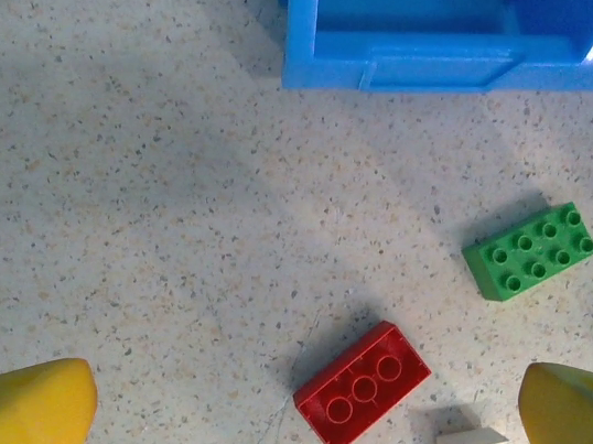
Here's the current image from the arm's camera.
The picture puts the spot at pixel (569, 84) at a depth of 22 cm.
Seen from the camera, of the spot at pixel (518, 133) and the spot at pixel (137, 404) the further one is the spot at pixel (518, 133).
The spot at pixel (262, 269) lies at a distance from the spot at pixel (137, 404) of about 9 cm.
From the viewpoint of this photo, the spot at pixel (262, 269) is 23 cm away.
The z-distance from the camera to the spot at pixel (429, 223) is 25 cm.
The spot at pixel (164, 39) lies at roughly 24 cm from the camera.
